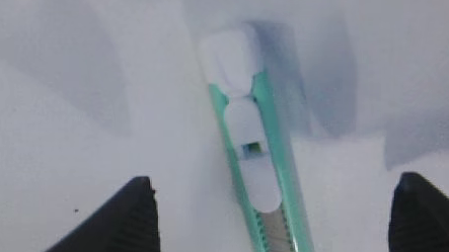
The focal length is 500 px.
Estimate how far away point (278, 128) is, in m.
0.131
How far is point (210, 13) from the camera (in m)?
0.130
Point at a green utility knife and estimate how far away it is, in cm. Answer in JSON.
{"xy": [258, 152], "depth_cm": 13.0}
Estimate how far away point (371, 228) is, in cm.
14.9
